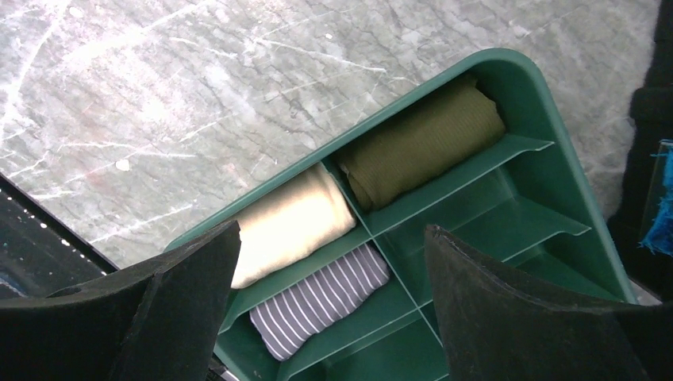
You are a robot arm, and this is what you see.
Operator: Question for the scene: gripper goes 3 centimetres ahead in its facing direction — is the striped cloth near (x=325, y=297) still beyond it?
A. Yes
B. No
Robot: B. No
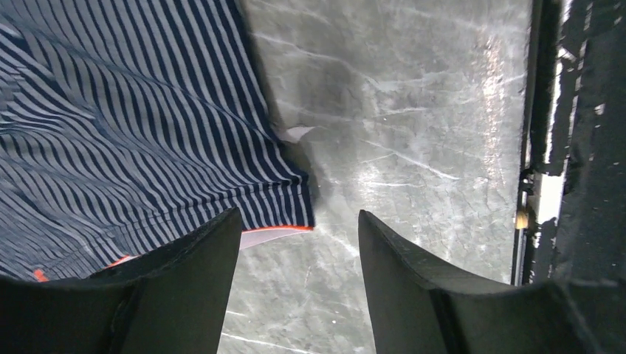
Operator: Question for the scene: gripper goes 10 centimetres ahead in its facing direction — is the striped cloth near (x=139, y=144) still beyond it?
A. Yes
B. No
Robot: B. No
